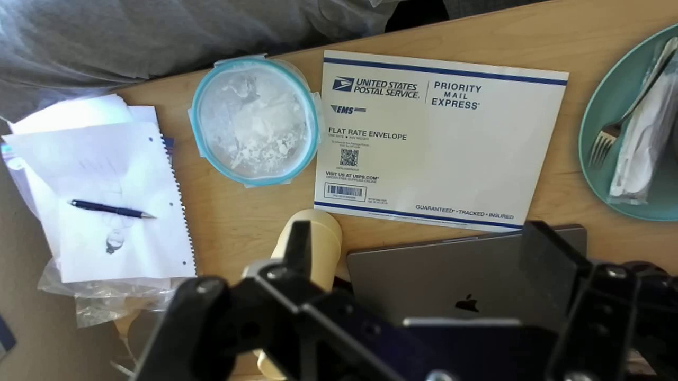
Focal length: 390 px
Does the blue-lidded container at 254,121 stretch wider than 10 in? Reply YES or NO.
NO.
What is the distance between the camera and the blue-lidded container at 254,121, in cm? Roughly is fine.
48 cm.
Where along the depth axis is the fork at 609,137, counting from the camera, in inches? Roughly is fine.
20 in.
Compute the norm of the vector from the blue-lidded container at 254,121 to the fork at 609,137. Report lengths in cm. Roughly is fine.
46 cm.
